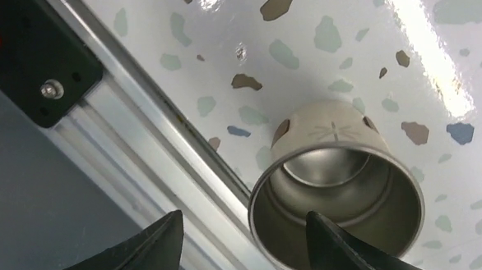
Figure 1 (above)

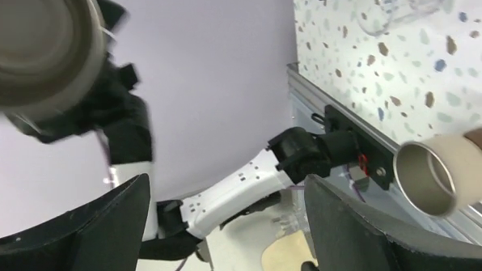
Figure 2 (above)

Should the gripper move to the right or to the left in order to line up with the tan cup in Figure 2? Right.
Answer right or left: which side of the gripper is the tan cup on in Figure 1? Right.
